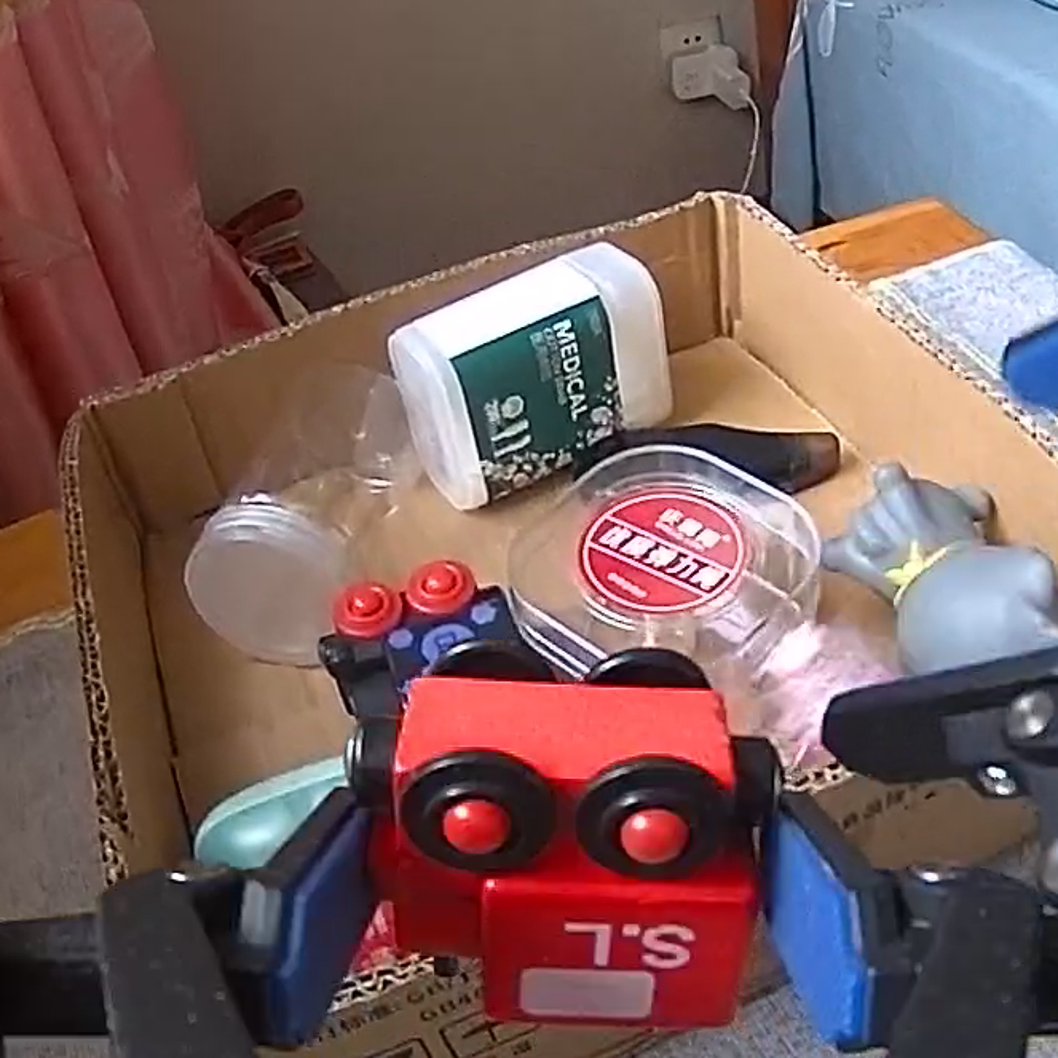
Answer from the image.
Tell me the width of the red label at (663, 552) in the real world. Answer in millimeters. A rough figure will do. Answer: ~45 mm
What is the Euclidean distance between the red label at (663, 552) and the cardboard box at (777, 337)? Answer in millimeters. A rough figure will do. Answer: ~153 mm
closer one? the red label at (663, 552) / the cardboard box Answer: the red label
